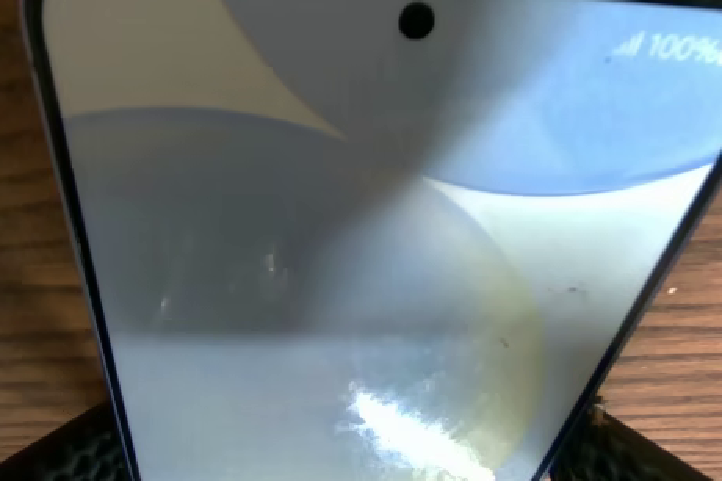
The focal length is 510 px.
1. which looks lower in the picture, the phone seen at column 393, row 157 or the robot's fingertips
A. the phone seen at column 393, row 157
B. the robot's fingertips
B
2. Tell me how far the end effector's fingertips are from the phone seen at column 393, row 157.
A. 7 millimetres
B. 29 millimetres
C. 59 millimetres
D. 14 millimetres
C
